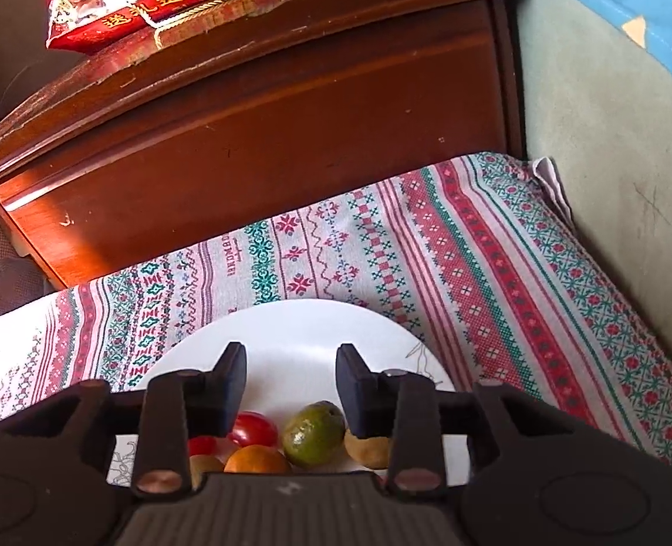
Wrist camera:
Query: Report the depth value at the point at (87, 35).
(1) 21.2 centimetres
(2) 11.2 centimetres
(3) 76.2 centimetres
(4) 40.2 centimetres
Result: 4
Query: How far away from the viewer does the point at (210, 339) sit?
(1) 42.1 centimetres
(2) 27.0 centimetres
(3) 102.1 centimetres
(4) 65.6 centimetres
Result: 2
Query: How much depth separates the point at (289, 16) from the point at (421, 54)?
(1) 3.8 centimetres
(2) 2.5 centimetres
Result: 1
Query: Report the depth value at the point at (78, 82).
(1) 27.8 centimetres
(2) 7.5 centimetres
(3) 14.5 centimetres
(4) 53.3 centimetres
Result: 1
